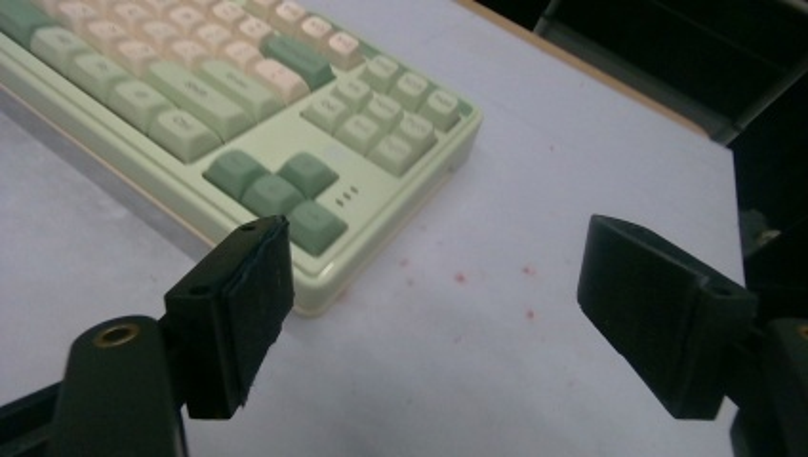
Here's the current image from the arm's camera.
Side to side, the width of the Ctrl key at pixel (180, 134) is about 2.3 centimetres.
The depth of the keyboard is 18.4 centimetres.
